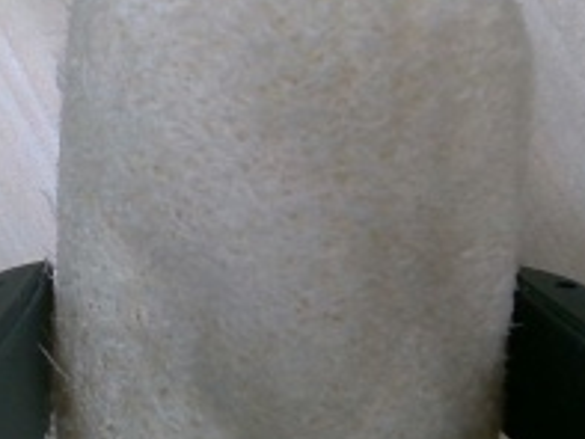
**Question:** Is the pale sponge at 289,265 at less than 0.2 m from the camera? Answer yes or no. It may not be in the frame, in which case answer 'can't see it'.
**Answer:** Yes.

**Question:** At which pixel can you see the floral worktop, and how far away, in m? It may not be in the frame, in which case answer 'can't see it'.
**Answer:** can't see it

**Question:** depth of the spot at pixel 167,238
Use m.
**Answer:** Approx. 0.07 m.

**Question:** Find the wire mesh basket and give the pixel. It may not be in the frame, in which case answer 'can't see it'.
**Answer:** can't see it

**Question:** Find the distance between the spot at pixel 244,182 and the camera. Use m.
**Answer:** Approx. 0.07 m.

